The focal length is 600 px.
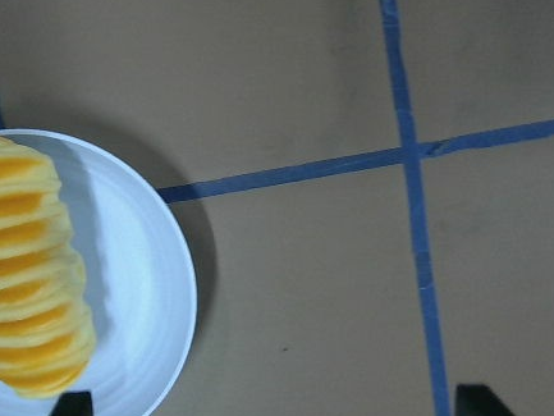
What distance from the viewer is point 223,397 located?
0.385 meters

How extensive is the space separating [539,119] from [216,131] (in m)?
0.195

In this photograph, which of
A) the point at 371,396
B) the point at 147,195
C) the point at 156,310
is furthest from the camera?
the point at 371,396

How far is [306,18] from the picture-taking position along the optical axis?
352 millimetres

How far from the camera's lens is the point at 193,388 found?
384 millimetres

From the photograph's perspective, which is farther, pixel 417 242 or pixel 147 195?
pixel 417 242

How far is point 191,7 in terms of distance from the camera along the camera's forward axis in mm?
346

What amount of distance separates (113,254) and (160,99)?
0.100m

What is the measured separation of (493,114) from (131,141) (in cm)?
22.0

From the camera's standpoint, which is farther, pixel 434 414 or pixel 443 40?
pixel 434 414

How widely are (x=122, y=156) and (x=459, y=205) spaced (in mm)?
210

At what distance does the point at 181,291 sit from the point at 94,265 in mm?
58

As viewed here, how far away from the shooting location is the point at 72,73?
348mm

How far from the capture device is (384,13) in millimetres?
355

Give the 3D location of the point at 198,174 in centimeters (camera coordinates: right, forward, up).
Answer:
(-4.8, 36.3, 2.0)

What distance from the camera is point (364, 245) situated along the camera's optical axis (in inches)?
14.80

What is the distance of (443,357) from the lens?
0.391 meters

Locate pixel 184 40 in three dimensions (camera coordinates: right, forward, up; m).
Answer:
(-0.055, 0.349, 0.100)

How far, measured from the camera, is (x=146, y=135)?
357mm

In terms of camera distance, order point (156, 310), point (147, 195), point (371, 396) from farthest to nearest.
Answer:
point (371, 396) > point (156, 310) > point (147, 195)

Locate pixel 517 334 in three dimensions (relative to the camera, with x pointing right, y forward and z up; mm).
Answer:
(151, 392, -80)

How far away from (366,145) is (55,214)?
0.187 meters

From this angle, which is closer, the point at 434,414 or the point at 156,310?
the point at 156,310
